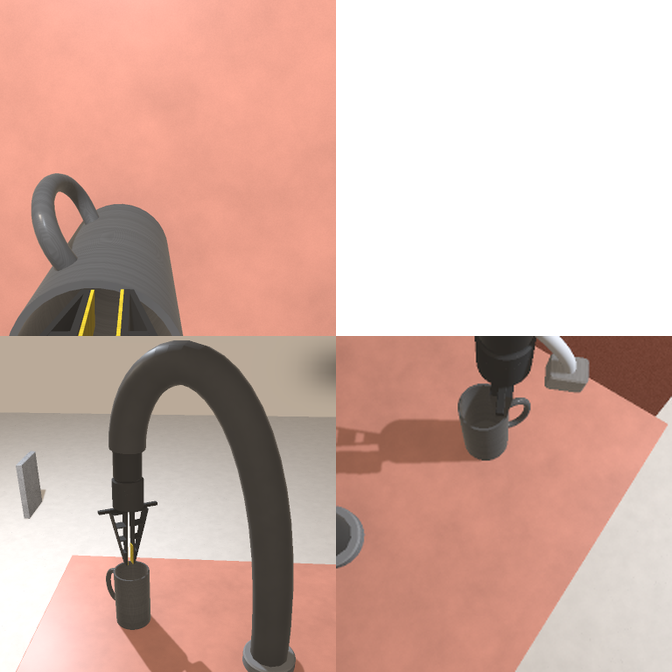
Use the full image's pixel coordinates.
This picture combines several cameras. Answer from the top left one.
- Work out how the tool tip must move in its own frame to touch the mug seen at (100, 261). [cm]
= left 0.5, up 1.0 and forward 1.7
